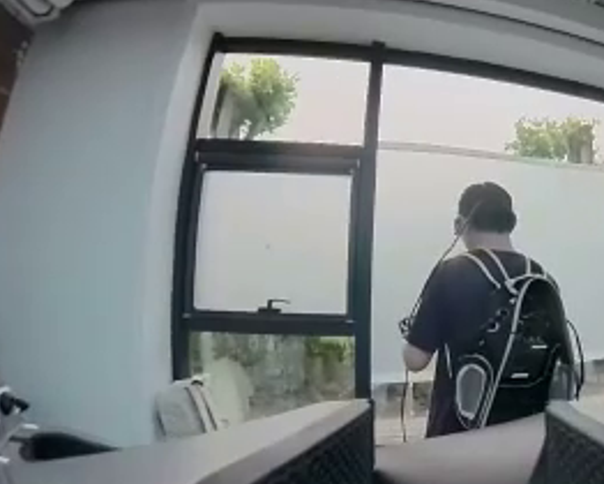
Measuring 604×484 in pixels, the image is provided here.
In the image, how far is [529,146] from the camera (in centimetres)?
167.1

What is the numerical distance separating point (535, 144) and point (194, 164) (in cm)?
191.3

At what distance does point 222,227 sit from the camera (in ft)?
6.159

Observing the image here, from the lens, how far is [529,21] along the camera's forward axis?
1381 mm

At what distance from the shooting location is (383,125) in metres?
1.816

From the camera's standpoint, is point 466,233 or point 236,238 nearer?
point 466,233

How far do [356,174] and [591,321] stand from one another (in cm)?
162.3

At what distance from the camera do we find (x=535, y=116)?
167.5cm

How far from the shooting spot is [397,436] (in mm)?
1669

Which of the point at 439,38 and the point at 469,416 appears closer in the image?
the point at 469,416

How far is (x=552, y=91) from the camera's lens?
1648mm

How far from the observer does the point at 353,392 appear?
1.727m

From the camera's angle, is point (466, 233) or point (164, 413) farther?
point (164, 413)

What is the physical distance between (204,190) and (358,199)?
804mm

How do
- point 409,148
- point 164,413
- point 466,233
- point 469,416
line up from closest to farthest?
1. point 469,416
2. point 466,233
3. point 164,413
4. point 409,148

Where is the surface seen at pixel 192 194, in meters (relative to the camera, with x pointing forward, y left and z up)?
(1.888, 0.564, 0.234)

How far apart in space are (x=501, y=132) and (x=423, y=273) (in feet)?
3.126

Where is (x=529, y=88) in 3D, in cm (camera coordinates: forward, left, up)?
(169.4, -131.2, 97.7)

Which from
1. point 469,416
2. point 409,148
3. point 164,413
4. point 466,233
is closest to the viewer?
point 469,416

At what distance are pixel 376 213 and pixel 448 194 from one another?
1.312 ft

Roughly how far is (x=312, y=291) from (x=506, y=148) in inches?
52.64

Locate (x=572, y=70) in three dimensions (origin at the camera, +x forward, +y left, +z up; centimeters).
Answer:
(150.7, -153.0, 108.4)

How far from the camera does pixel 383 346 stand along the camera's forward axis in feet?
5.592
